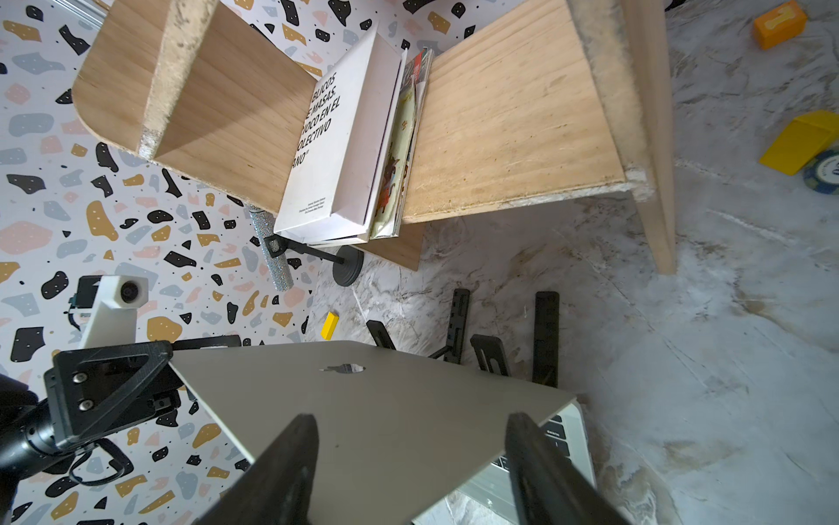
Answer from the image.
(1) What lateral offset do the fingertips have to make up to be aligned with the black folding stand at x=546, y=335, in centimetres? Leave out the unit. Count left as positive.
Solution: -17.0
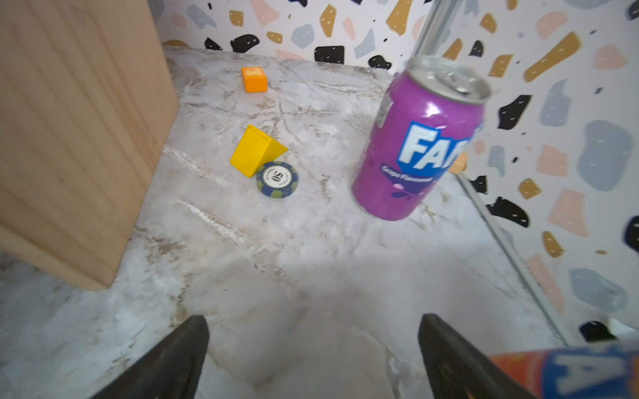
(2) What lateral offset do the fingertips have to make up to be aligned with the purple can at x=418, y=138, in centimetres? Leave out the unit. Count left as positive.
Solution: -6.4
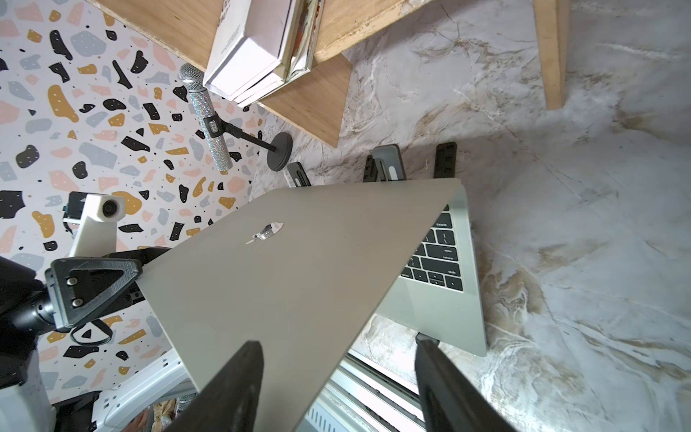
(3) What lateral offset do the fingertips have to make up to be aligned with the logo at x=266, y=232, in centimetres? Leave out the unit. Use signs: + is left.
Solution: +7.9
